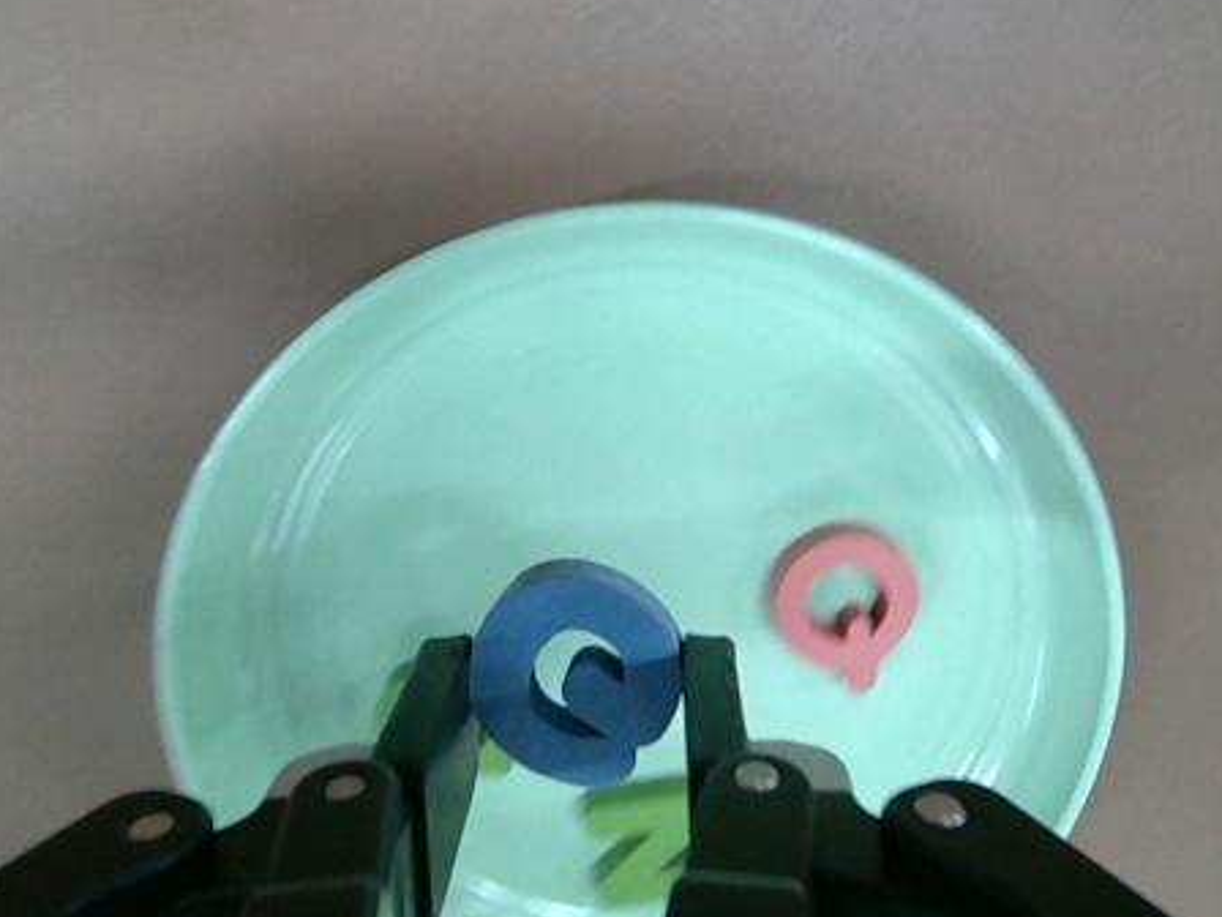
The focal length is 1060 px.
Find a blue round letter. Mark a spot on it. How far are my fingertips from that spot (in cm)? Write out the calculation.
Where the fingertips would meet: at (575, 694), depth ≈ 16.4 cm
Blue round letter: at (576, 672), depth ≈ 15.1 cm
Ahead = object depth - fingertip depth = 15.1 - 16.4 = -1.3 cm
Right of the fingertips ≈ 0.1 cm
Down from the fingertips ≈ -0.8 cm
Total distance = sqrt(ahead^2 + right^2 + down^2) = sqrt((-1.3)^2 + 0.1^2 + (-0.8)^2) = 1.5 cm
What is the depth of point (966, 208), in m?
0.22
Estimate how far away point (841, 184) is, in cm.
22.1
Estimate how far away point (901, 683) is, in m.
0.24
